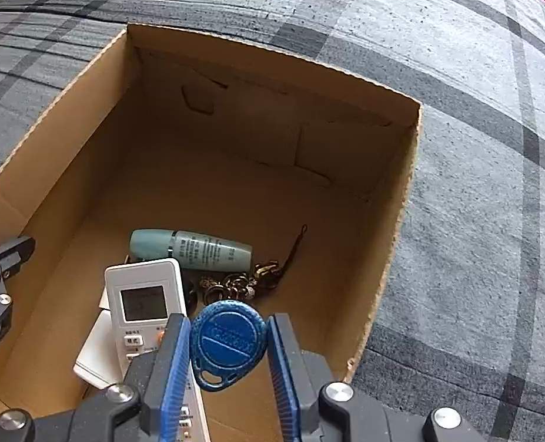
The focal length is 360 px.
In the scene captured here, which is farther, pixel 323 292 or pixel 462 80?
pixel 462 80

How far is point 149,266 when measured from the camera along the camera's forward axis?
0.634ft

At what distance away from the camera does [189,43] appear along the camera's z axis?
0.736 ft

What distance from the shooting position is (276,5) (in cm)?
40.9

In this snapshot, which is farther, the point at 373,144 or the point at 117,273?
the point at 373,144

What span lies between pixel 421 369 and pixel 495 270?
11.8 centimetres

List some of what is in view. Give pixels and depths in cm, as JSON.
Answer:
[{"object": "blue key fob", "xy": [227, 344], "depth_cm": 11.1}, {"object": "cardboard box", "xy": [388, 247], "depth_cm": 16.3}]

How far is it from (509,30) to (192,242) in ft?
2.03

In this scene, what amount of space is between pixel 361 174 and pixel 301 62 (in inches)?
4.03

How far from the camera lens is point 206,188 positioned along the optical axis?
289 mm

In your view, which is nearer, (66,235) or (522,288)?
(66,235)

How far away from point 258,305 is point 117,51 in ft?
0.69

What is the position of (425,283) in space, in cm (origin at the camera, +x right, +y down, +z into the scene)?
(12.5, 4.9, 27.2)

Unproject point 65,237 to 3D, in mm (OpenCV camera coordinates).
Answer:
(-161, 12, 249)

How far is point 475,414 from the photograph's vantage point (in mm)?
225

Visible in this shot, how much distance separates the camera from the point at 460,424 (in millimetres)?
63

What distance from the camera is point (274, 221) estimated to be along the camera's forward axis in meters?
0.28

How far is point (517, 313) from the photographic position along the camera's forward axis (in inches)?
10.34
